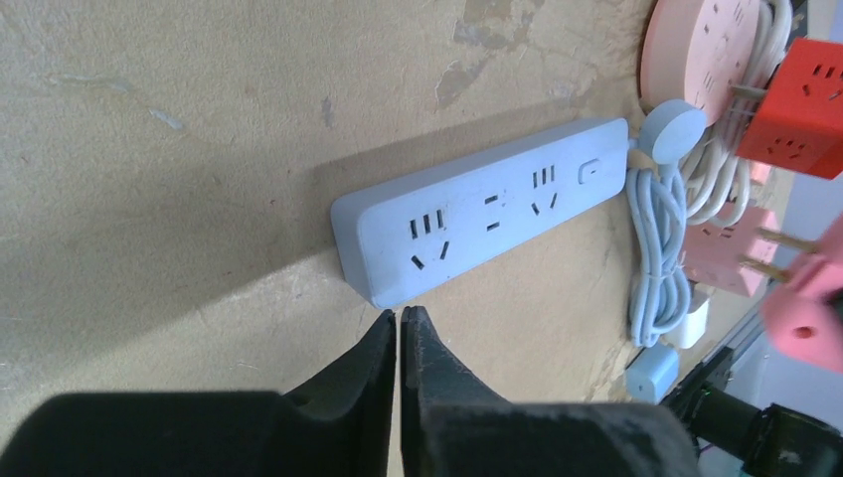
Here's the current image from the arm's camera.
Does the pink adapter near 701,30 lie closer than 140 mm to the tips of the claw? no
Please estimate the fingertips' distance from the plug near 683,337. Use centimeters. 35.8
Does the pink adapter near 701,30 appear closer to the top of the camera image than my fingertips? yes
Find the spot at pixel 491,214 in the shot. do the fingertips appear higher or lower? lower
